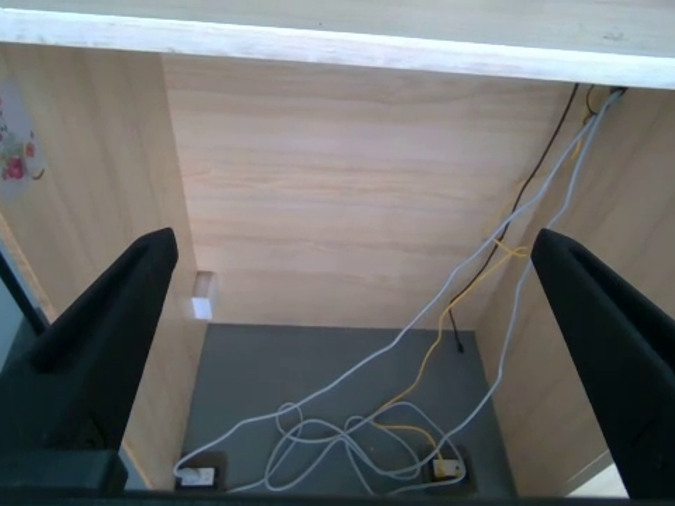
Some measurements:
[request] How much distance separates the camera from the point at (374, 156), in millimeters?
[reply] 907 millimeters from the camera.
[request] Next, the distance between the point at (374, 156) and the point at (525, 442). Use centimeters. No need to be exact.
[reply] Somewhere around 68 centimeters.
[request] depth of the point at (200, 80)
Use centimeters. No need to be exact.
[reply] It's 79 centimeters away.
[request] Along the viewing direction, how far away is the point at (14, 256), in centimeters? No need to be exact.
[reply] Looks like 43 centimeters.
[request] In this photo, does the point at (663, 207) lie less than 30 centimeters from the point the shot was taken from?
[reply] No
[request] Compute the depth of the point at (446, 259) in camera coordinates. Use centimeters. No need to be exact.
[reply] Around 111 centimeters.
